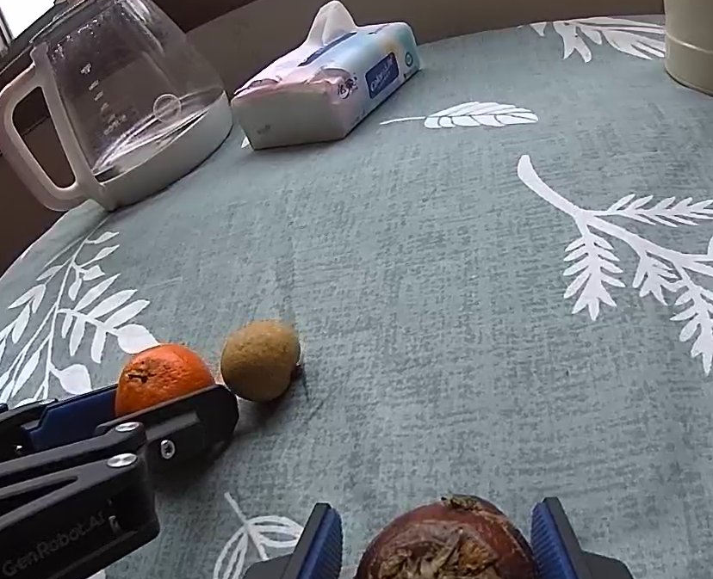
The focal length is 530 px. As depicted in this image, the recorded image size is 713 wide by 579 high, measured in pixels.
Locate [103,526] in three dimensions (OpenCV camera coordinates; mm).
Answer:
(-54, 45, 92)

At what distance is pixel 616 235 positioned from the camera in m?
0.179

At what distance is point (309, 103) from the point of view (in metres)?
0.341

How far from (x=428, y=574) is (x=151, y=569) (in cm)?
10.4

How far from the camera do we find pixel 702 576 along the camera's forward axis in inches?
3.36

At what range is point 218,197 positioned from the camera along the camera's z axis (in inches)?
13.05

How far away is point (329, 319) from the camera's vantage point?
0.204 meters

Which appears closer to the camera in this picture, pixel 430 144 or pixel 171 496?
pixel 171 496

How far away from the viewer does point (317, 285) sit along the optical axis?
223 mm

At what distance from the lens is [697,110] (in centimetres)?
23.4

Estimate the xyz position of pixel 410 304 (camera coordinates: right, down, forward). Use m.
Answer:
(0.019, 0.006, 0.192)

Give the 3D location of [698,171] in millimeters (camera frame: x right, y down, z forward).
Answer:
(145, -58, 193)

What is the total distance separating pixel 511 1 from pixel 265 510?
543 millimetres

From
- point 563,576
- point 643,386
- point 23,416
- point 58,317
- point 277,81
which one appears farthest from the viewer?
point 277,81

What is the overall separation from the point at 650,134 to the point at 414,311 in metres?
0.153

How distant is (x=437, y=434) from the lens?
14.6 centimetres

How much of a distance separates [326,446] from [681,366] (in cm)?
10.9

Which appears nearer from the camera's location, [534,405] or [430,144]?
[534,405]

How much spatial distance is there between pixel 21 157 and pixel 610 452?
0.464 m

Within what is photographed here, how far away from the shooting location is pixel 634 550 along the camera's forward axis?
0.318 ft

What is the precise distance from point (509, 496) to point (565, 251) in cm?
9.8

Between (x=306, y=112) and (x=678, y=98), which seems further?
(x=306, y=112)

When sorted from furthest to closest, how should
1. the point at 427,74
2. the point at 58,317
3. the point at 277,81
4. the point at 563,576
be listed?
the point at 427,74, the point at 277,81, the point at 58,317, the point at 563,576
